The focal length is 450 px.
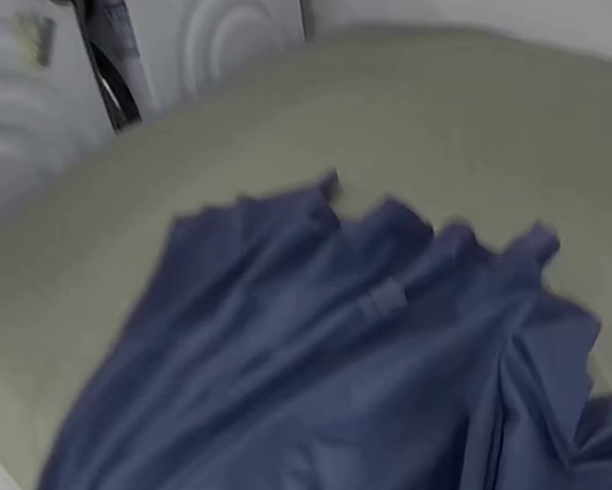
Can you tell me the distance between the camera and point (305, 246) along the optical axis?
27.8 cm

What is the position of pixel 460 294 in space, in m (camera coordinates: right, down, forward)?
(0.084, 0.026, 0.234)

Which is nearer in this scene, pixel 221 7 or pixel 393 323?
pixel 393 323

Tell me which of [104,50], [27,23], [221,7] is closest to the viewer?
[27,23]

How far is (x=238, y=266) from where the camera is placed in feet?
0.90

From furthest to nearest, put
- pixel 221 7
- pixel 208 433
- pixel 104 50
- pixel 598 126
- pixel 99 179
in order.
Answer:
pixel 221 7
pixel 104 50
pixel 99 179
pixel 598 126
pixel 208 433

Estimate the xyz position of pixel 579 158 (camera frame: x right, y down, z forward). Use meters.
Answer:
(0.224, -0.080, 0.326)

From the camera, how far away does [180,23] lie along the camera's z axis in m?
0.82

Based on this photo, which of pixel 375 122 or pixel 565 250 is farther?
pixel 375 122

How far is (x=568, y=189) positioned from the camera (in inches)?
11.81

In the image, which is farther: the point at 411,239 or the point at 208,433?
the point at 411,239

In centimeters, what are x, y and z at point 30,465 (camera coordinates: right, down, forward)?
(-16.2, 11.6, 20.5)

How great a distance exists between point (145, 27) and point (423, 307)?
0.77 m

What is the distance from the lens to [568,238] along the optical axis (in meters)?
0.26

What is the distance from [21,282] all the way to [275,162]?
235 millimetres

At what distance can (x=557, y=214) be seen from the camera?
281mm

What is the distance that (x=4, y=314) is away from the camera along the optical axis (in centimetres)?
30.4

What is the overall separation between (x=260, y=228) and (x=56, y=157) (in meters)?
0.54

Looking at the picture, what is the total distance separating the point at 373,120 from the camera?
16.05 inches

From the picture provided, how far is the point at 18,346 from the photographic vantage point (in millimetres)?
276

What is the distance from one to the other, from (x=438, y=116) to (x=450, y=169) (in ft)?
0.30

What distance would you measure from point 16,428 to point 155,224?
18.2 cm

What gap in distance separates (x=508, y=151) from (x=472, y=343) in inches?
8.42
